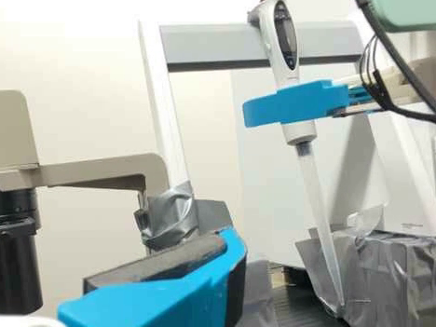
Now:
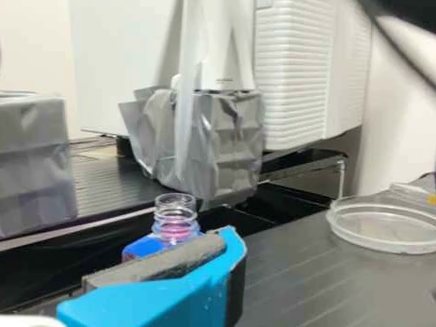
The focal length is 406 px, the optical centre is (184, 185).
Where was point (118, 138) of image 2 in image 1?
[287, 267]
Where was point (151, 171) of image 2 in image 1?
[335, 310]
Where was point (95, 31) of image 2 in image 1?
[264, 174]
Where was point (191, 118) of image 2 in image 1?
[381, 264]
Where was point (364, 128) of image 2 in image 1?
out of view
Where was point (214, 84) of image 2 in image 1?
[400, 227]
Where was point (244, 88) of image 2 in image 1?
out of view
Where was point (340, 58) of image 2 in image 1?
out of view
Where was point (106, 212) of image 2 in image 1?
out of view
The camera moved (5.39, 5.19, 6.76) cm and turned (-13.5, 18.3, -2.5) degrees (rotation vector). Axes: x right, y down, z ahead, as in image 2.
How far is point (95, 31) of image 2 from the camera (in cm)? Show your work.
Same point in image 1: (264, 174)
Lens distortion: small
With the camera's turn undone = (264, 174) rotated by (13.5, -18.3, 2.5) degrees = (136, 76)
Disparity in y = 76 - 31 = 45 px
Pixels from centre = 76 - 185 = -109 px
Depth = (focal length * move down - pixels from centre * move ahead) / disparity = (406 * 5.19 - (-109) * 6.76) / 45 = (2107.14 - (-736.84)) / 45 = 2843.98 / 45 = 63.2 cm
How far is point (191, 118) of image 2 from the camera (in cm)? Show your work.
Same point in image 1: (381, 264)
Lens distortion: small
With the camera's turn undone = (381, 264) rotated by (13.5, -18.3, 2.5) degrees = (234, 169)
Disparity in y = 169 - 118 = 51 px
Pixels from centre = 169 - 185 = -16 px
Depth = (focal length * move down - pixels from centre * move ahead) / disparity = (406 * 5.19 - (-16) * 6.76) / 51 = (2107.14 - (-108.16)) / 51 = 2215.3 / 51 = 43.4 cm
